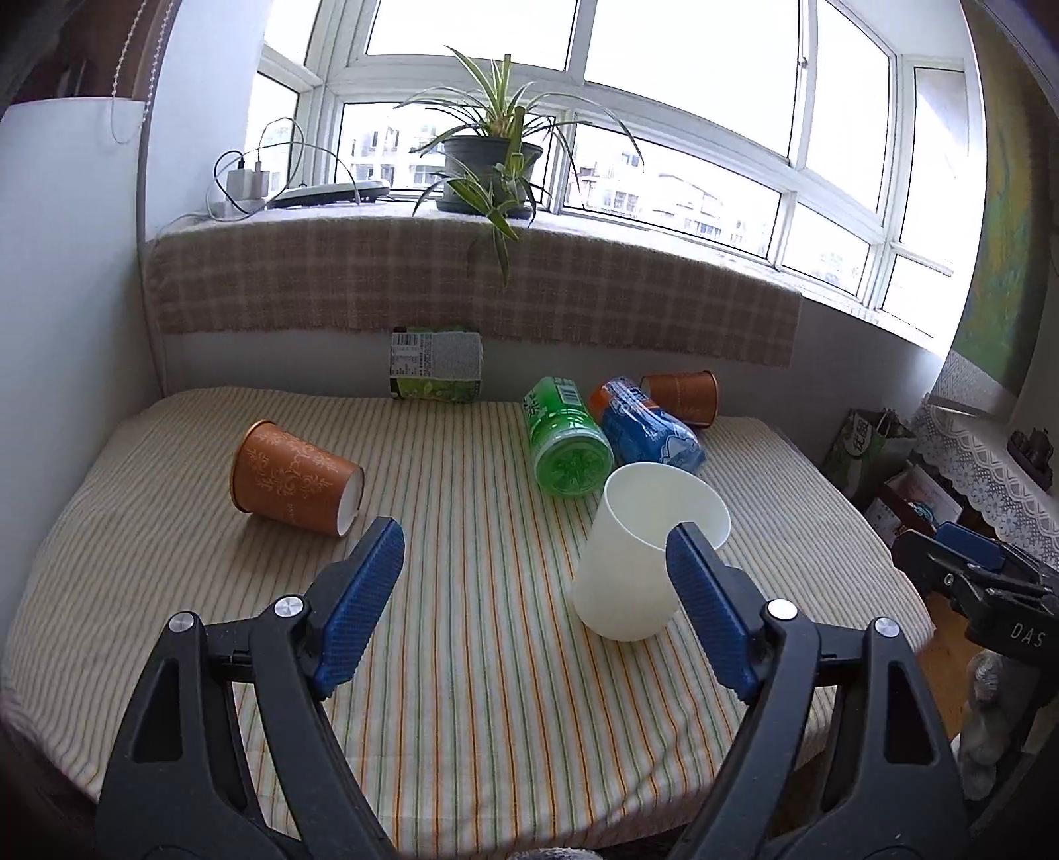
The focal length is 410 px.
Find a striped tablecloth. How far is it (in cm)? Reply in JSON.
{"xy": [464, 596], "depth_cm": 24.4}
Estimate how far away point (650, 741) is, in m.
0.17
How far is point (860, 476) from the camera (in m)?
0.67
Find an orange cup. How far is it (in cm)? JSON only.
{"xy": [295, 478], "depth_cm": 23.4}
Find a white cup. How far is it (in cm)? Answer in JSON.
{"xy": [636, 550], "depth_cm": 18.6}
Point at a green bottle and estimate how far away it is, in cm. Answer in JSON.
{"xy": [566, 437], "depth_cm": 31.6}
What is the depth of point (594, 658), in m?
0.22
